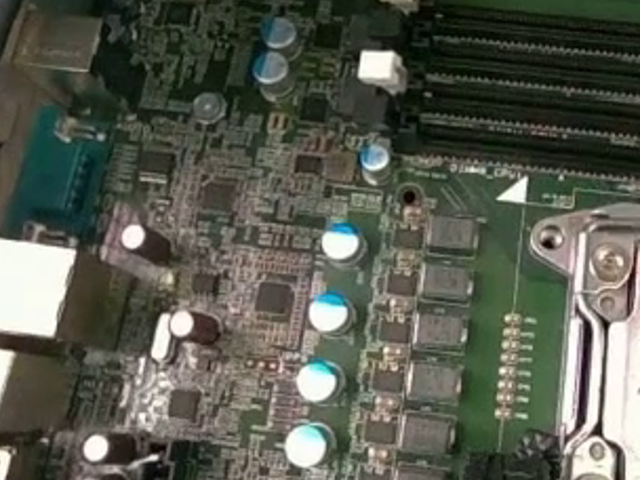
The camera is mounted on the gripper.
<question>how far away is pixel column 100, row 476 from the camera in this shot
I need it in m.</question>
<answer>0.176 metres</answer>
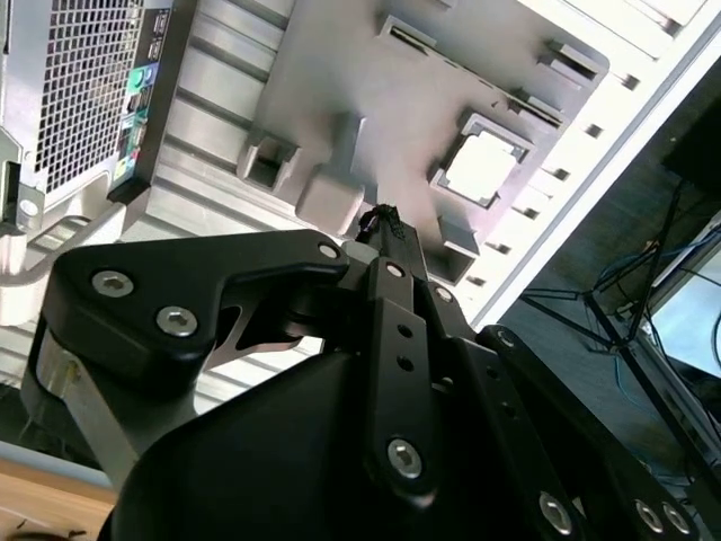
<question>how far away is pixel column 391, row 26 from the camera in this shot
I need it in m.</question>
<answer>0.286 metres</answer>
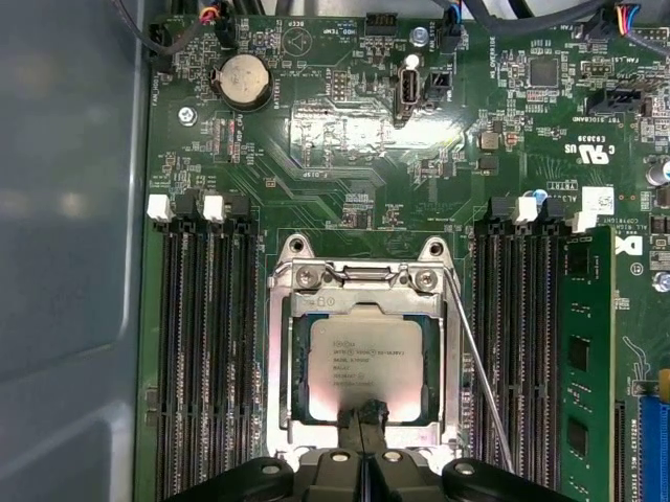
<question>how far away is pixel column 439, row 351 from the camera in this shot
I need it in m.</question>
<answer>0.164 metres</answer>
